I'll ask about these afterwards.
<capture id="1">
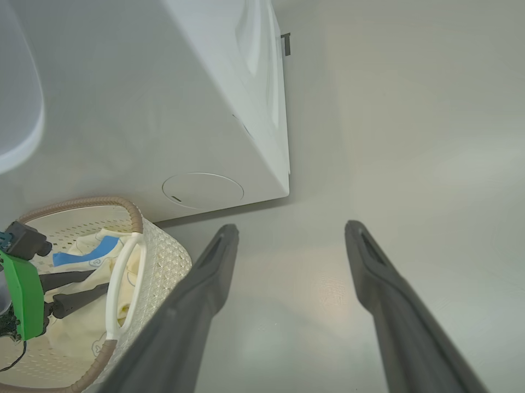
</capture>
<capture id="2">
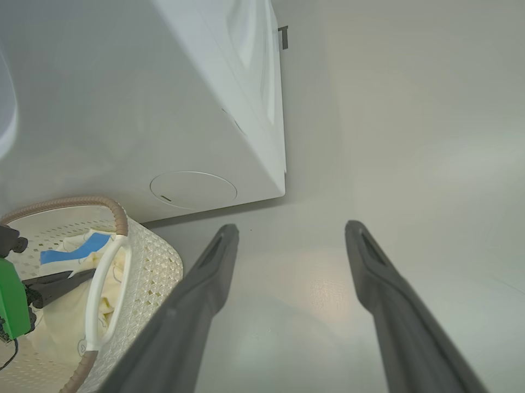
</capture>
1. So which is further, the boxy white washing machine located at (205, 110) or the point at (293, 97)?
I'd go with the point at (293, 97).
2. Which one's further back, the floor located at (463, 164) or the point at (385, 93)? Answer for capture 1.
The point at (385, 93) is further.
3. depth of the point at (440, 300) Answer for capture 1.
About 31.0 centimeters.
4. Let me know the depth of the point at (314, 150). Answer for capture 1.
48.9 centimeters or so.
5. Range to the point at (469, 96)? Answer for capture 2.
I'd say 40.7 centimeters.
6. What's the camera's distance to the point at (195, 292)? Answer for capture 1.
Somewhere near 7.8 centimeters.
